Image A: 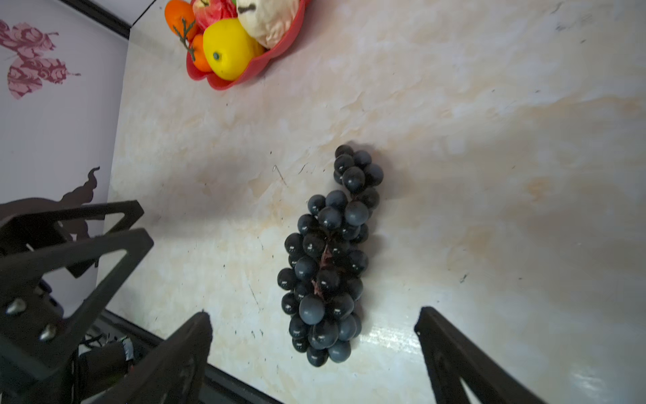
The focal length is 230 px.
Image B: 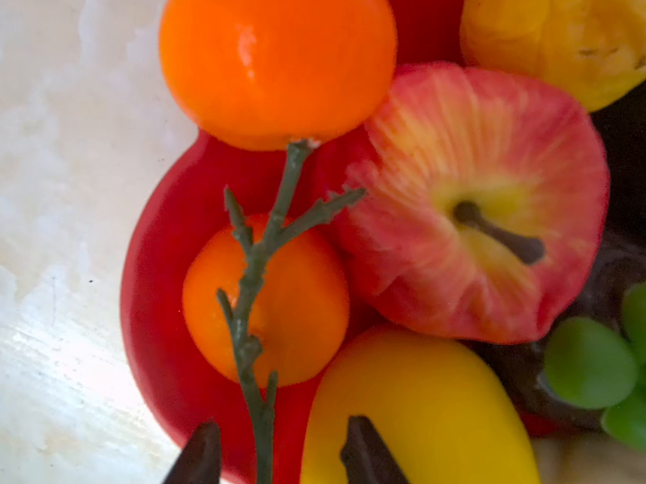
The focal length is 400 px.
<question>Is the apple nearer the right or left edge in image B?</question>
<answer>Right.</answer>
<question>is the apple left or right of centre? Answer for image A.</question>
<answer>Left.</answer>
